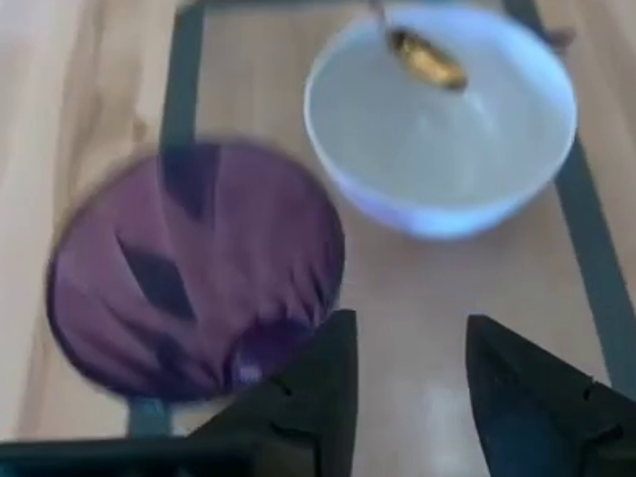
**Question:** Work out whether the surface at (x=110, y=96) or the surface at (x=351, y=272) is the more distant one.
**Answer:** The surface at (x=110, y=96)

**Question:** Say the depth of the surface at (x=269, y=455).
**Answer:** ~4.4 centimeters

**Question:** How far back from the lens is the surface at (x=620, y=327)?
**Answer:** ~31.7 centimeters

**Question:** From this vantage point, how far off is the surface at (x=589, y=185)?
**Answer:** ~36.9 centimeters

